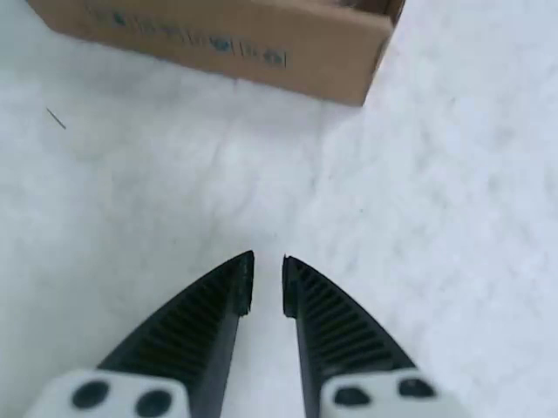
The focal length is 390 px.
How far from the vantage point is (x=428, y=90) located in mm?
174

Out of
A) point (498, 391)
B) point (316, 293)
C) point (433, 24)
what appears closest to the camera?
point (316, 293)

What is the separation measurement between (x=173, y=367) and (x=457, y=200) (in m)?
0.125

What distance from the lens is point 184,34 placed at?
0.512 feet

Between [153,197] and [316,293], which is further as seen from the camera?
[153,197]

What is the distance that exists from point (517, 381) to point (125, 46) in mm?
212

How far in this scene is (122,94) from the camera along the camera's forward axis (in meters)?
0.176

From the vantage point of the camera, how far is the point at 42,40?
18.4 cm

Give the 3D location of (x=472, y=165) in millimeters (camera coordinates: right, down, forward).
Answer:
(76, -18, 163)

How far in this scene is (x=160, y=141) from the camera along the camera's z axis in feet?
0.556

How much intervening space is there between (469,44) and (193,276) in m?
0.158

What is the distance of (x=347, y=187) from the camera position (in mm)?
165

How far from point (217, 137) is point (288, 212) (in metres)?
0.045

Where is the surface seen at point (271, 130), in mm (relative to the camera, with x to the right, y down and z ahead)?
(-7, -35, 172)

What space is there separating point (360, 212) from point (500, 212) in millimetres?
55

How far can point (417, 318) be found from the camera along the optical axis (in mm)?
149

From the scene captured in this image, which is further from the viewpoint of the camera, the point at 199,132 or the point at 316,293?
the point at 199,132

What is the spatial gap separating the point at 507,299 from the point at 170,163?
14.5 cm

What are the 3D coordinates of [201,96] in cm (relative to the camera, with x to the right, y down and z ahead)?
(-3.8, -5.1, 17.6)

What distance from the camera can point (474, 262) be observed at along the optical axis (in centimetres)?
15.3

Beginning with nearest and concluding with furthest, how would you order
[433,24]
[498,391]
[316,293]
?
[316,293], [498,391], [433,24]

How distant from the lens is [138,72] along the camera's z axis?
17.9 centimetres

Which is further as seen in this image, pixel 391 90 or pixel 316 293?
pixel 391 90
